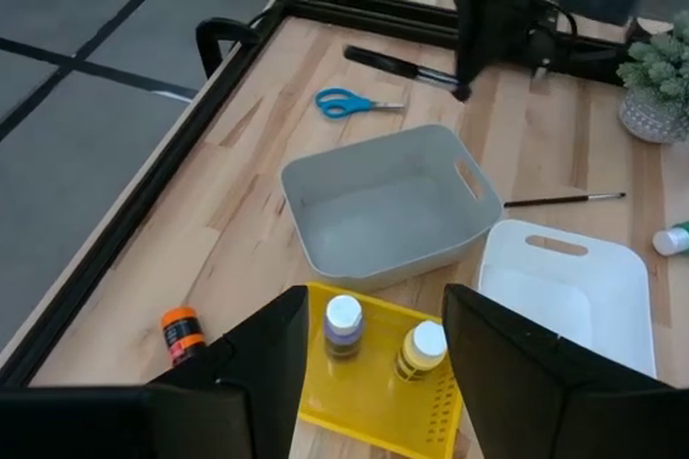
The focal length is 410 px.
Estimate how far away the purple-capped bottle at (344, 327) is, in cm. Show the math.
Real size ≈ 3.1 cm
Endpoints: (323, 327), (363, 327)
Apparent size = 363 − 323 = 40 px
Depth = focal length × real size / apparent size = 410 × 3.1 / 40 = 31.8 cm
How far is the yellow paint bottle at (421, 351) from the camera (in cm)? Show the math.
Real size ≈ 3.2 cm
Endpoints: (403, 344), (441, 360)
Apparent size = √((441 − 403)² + (360 − 344)²) = 41 px
Depth = focal length × real size / apparent size = 410 × 3.2 / 41 = 32.0 cm
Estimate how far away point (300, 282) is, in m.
0.443
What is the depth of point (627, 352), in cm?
35.2
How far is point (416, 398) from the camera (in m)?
0.379
